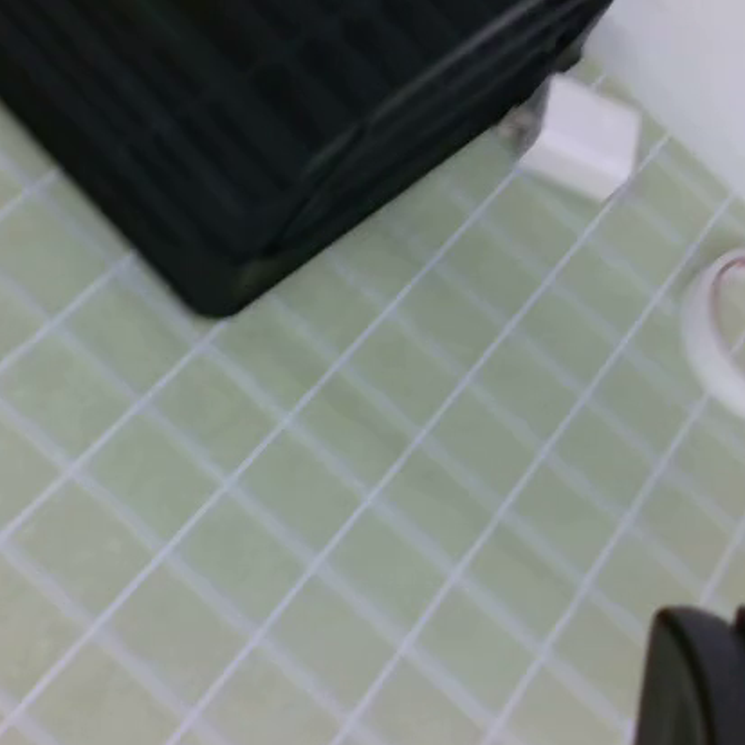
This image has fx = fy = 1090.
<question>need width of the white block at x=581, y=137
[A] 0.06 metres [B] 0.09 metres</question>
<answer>[A]</answer>
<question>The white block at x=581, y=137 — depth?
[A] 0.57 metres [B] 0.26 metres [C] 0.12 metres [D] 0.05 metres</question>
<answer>[A]</answer>
